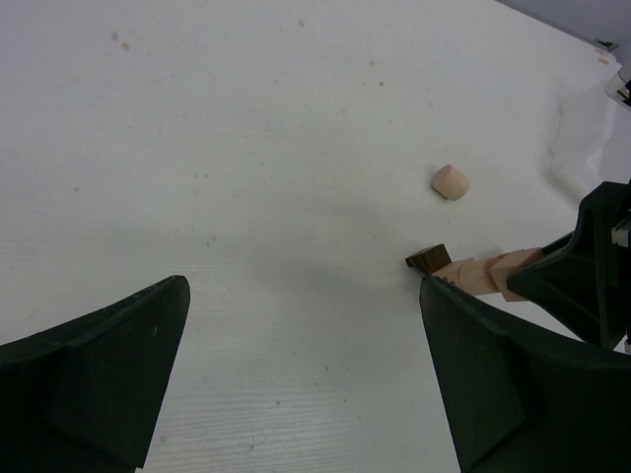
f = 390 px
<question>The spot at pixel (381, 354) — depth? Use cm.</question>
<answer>35.3 centimeters.</answer>
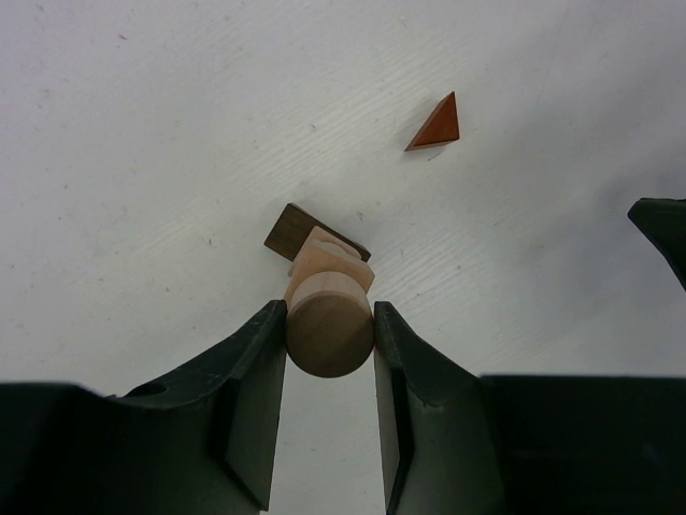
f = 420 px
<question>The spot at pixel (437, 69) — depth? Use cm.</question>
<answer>28.1 centimeters.</answer>
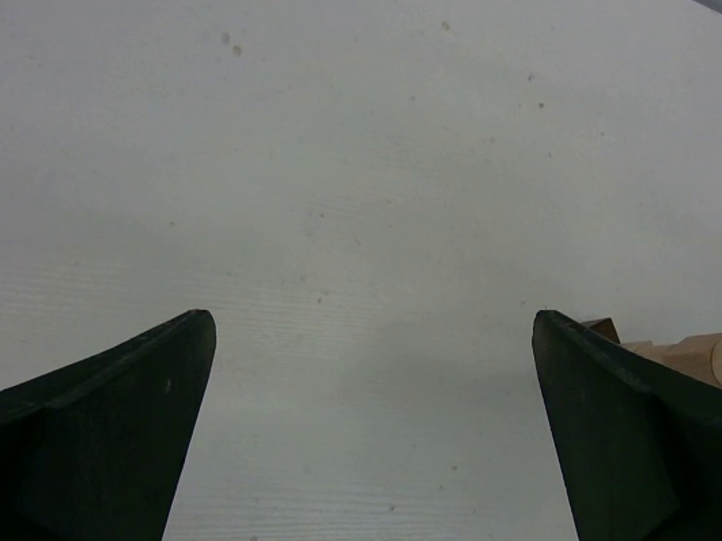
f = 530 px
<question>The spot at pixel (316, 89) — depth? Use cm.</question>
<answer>38.3 centimeters.</answer>
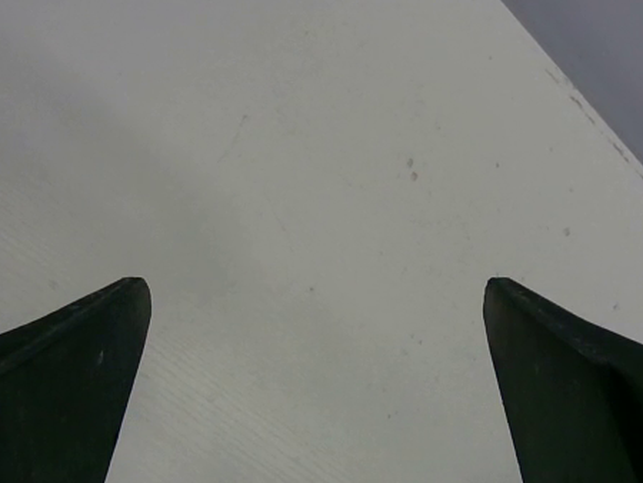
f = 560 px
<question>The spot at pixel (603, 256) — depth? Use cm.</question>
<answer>53.3 centimeters.</answer>
